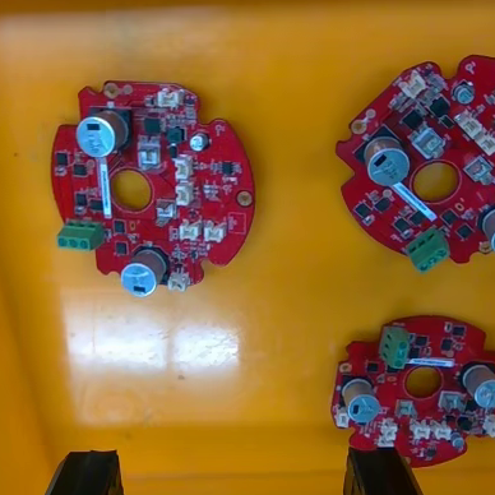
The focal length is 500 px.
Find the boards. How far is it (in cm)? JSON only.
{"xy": [153, 186], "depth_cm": 21.5}
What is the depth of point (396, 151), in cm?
19.3
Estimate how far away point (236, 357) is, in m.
0.265
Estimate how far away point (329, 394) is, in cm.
27.5
